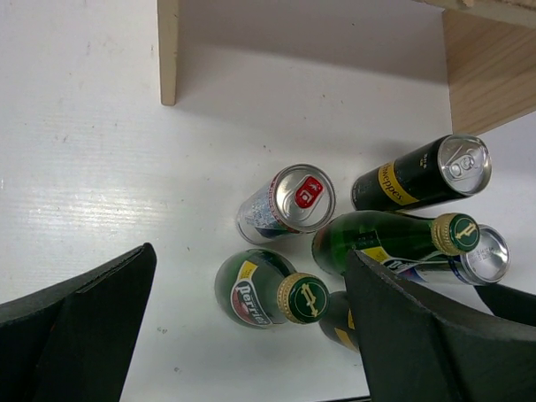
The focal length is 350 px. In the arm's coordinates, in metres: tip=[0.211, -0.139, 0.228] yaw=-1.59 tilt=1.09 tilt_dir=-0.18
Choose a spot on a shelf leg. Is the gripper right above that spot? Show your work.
Shelf leg: at (167, 49)
Spot straight below the gripper: (194, 268)
Offset right in the picture ~ -0.041 m
Offset up in the picture ~ 0.168 m
Picture right, in the arm's axes = (cos(yaw), sin(yaw)) = (cos(-1.59), sin(-1.59)) = (-0.019, -1.000)
Picture up, in the arm's axes = (-sin(yaw), cos(yaw)) = (1.000, -0.019)
Move = offset right * picture right + offset up * picture up = -0.041 * (-0.019, -1.000) + 0.168 * (1.000, -0.019) = (0.169, 0.038) m
Target = tip + move = (0.211, -0.139) + (0.169, 0.038) = (0.380, -0.101) m
Distance to move = sqrt(0.169**2 + 0.038**2) = 0.173 m
Lined up (within 0.02 m)? 0.173 >= 0.02, so no
